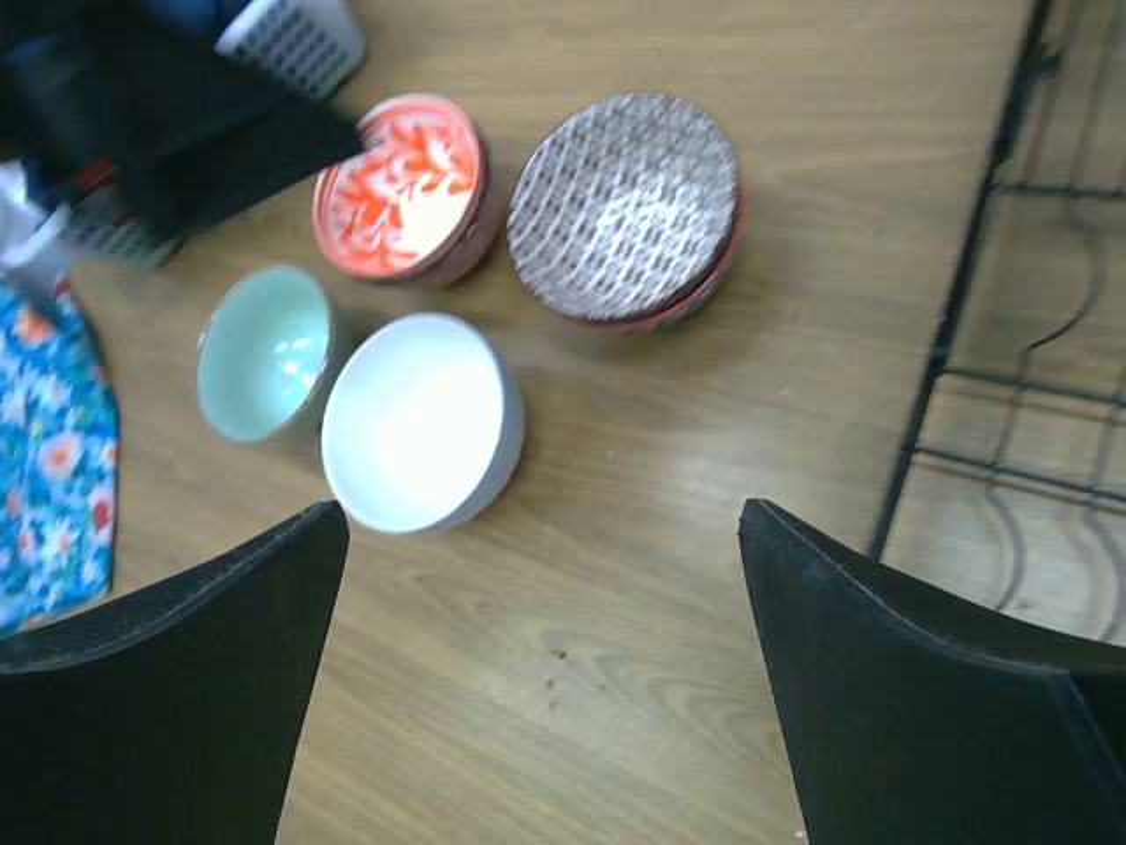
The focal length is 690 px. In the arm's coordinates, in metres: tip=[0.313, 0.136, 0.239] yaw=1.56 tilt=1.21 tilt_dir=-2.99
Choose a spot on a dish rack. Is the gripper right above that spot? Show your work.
Dish rack: pixel (1007, 483)
Going straight down, the gripper lands at: (739, 587)
Gap right in the picture: about 0.122 m
Gap up in the picture: about 0.038 m
Picture right, in the arm's axes = (cos(yaw), sin(yaw)) = (cos(1.56), sin(1.56)) = (0.011, 1.000)
Picture up, in the arm's axes = (-sin(yaw), cos(yaw)) = (-1.000, 0.011)
Move = gap right * picture right + gap up * picture up = 0.122 * (0.011, 1.000) + 0.038 * (-1.000, 0.011) = (-0.037, 0.122) m
Target = tip + move = (0.313, 0.136) + (-0.037, 0.122) = (0.276, 0.258) m
Distance to move = sqrt((-0.037)^2 + 0.122^2) = 0.127 m
Lined up (within 0.02 m)? 0.127 >= 0.02, so no
